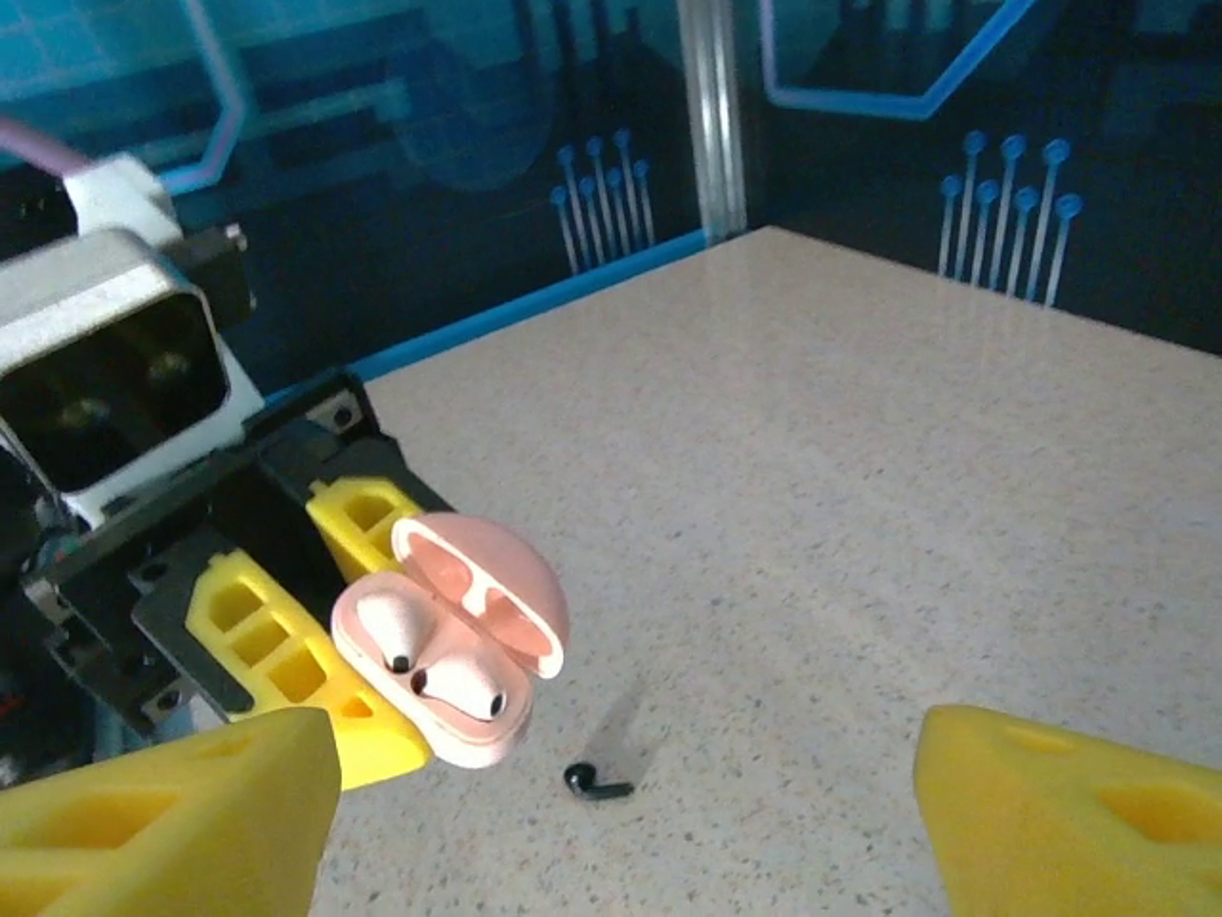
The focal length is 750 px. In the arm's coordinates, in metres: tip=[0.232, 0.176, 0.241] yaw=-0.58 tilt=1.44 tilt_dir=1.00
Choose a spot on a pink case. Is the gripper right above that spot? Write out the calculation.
Pink case: at (461, 660)
Where the gripper would land: below the picture
Gap right in the picture ≈ -0.037 m
Gap up in the picture ≈ 0.045 m
Picture right, in the arm's axes = (cos(yaw), sin(yaw)) = (cos(-0.58), sin(-0.58)) = (0.836, -0.548)
Picture up, in the arm's axes = (-sin(yaw), cos(yaw)) = (0.548, 0.836)
Move = gap right × picture right + gap up × picture up = -0.037 × (0.836, -0.548) + 0.045 × (0.548, 0.836) = (-0.006, 0.058) m
Goal = tip + move = (0.232, 0.176) + (-0.006, 0.058) = (0.226, 0.234) m
Distance to move = √((-0.006)² + 0.058²) = 0.058 m
Lined up (within 0.02 m)? 0.058 ≥ 0.02, so no
